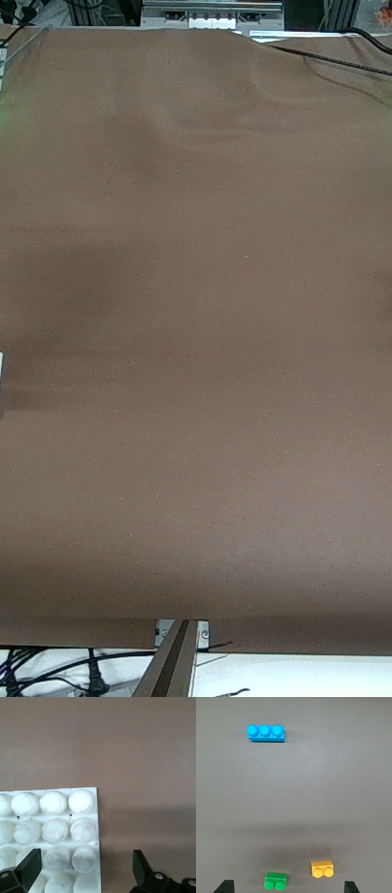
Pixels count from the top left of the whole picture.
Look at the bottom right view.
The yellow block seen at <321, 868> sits 0.542 m from the camera.
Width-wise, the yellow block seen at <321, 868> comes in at 0.045 m.
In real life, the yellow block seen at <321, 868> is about 0.064 m long.
